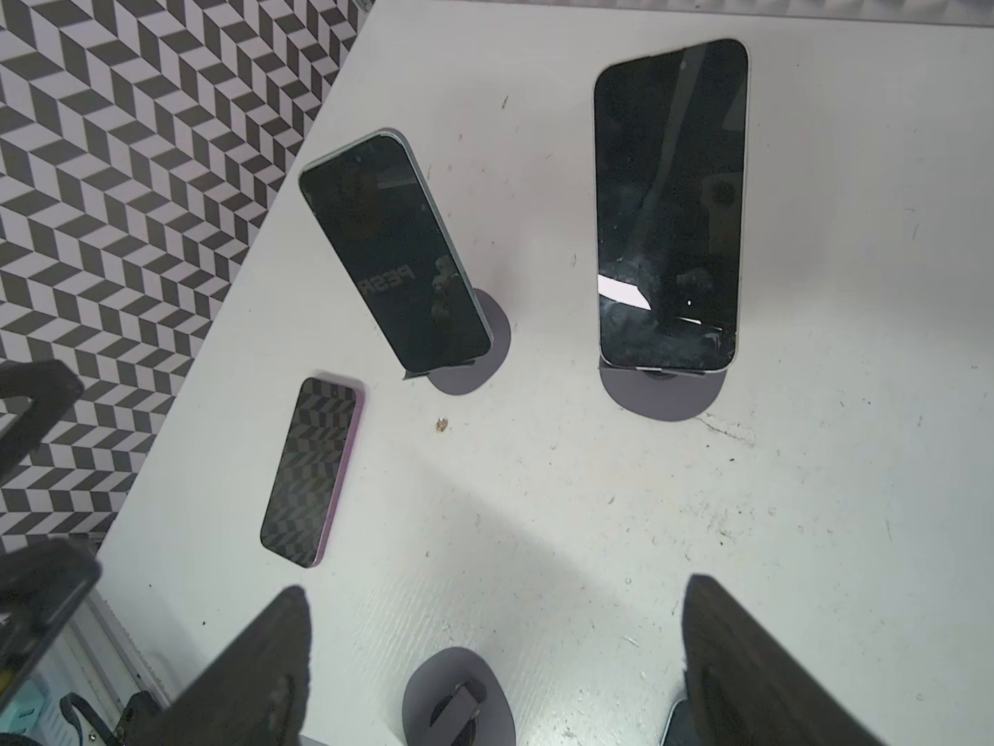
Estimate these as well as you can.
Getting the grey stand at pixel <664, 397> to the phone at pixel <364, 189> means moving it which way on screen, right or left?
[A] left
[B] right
[A] left
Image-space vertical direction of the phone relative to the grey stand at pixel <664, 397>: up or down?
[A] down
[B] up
[B] up
